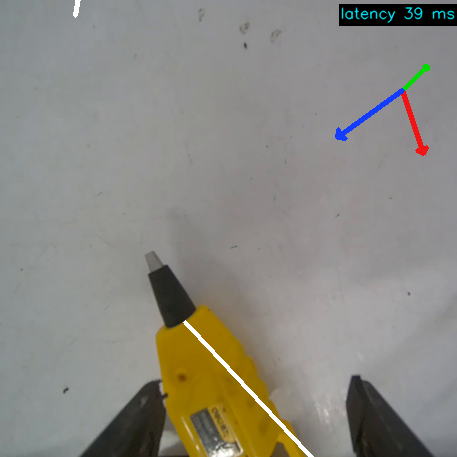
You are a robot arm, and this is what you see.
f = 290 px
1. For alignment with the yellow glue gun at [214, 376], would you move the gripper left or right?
Left
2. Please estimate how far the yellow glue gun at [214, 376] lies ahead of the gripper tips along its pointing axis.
~0.7 centimeters
